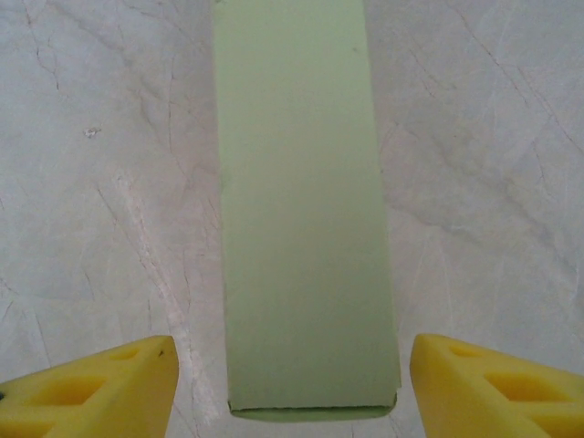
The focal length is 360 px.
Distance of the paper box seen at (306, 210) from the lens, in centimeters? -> Approx. 8.9 centimeters
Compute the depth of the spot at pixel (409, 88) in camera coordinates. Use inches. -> Approx. 7.5 inches
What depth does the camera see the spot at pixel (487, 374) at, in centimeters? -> Approx. 7.0 centimeters
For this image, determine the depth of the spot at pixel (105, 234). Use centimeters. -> Approx. 20.7 centimeters
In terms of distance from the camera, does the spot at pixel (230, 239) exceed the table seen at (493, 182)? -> No
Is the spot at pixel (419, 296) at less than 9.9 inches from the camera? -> Yes
